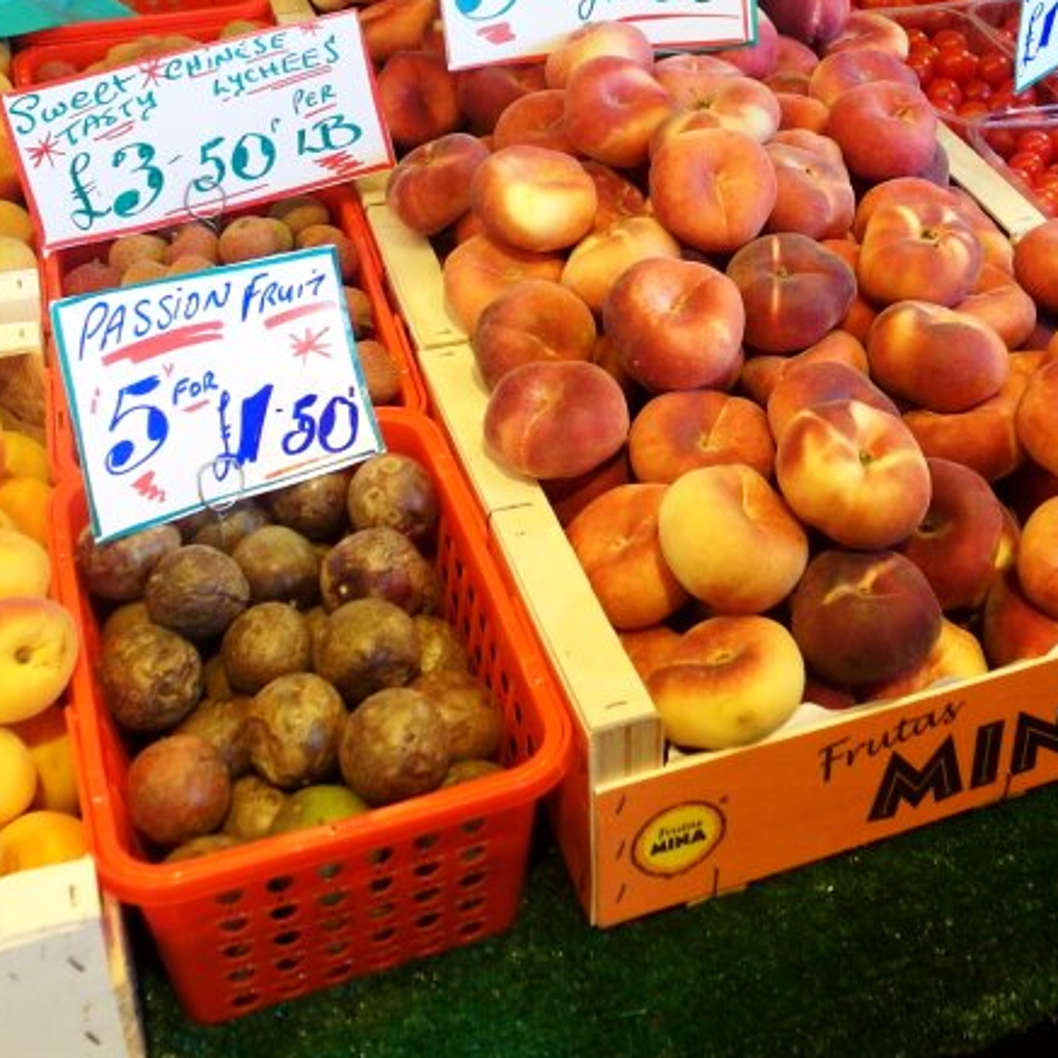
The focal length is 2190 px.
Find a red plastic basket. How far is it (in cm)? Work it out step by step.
Pixel: (361, 858)
Opposite edges: (168, 974), (526, 621)
Size in the image = √((526 − 168)² + (974 − 621)²) = 503 px
Real size ≈ 17.3 cm
Depth = focal length × real size ÷ size in the image = 2190 × 17.3 ÷ 503 = 75.3 cm
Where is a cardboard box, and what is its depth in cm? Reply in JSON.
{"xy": [911, 739], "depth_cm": 81.4}
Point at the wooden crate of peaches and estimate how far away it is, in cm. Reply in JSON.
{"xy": [817, 381], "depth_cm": 84.0}
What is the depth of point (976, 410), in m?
0.884
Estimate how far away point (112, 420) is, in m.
0.807
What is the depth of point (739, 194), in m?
0.902
